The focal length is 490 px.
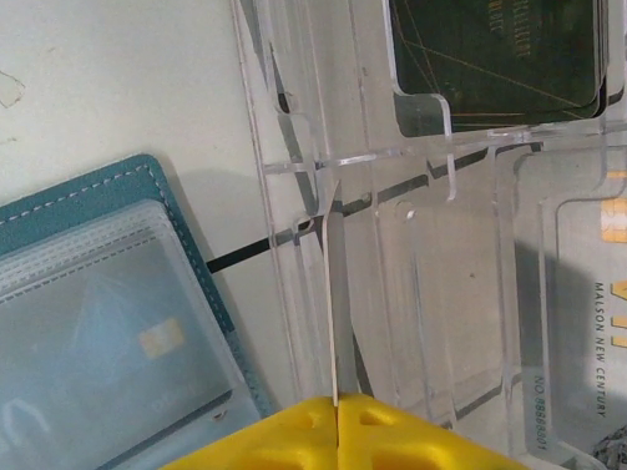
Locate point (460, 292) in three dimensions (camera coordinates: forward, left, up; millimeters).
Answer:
(190, -57, -22)

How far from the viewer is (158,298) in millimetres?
133

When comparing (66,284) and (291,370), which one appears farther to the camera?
(291,370)

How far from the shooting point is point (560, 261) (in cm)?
13.0

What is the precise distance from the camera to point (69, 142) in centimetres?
12.9

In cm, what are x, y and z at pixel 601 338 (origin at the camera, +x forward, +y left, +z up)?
(12.6, -7.5, -2.7)

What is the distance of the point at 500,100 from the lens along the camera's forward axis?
12.4 centimetres

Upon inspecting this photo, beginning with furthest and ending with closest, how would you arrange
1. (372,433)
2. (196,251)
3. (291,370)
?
(291,370), (196,251), (372,433)

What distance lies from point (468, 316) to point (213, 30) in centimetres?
13.8

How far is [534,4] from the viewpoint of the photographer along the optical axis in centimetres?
11.1

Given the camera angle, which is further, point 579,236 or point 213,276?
point 213,276

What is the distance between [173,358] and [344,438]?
0.258 feet

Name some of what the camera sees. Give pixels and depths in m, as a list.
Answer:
- credit card (87, 360): 0.128 m

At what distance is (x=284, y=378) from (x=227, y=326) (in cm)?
3.1

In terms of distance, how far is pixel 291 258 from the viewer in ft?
0.524

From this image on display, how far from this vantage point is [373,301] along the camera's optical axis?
174mm

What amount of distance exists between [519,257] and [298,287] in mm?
69

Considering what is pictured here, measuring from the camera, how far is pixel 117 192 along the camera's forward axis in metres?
0.130
